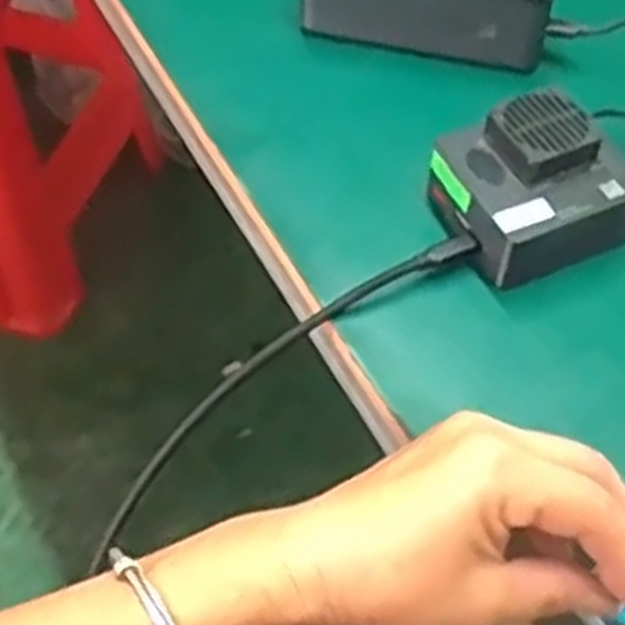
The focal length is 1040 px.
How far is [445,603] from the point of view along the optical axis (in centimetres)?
32.3

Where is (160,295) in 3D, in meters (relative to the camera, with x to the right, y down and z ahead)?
(-0.197, -0.021, 1.374)

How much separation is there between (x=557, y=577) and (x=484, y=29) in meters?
0.311

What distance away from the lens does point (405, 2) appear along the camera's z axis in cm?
54.0

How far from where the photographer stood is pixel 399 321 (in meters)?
0.454

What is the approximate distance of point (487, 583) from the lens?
12.84 inches

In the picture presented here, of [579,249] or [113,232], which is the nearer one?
[579,249]

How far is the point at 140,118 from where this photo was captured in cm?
136.8

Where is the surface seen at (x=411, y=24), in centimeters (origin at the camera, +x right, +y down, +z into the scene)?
(5.2, -14.8, 54.9)

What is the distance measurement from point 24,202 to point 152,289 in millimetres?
189

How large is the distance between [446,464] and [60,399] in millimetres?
1087

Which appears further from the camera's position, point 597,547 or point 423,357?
point 423,357

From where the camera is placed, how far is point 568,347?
1.477 ft

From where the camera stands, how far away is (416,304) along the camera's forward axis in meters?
0.459

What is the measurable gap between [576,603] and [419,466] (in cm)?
7.3

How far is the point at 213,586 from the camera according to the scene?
0.321m

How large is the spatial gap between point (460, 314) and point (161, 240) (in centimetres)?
96.3

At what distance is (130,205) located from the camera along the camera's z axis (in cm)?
138.3

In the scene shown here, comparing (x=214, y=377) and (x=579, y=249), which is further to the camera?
(x=214, y=377)

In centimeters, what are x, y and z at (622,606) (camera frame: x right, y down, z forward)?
(10.6, 10.0, 34.7)

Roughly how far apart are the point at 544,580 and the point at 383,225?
222mm

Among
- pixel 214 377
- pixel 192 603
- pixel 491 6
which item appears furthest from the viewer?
pixel 214 377

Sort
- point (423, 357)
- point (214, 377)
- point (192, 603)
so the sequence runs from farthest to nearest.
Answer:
1. point (214, 377)
2. point (423, 357)
3. point (192, 603)
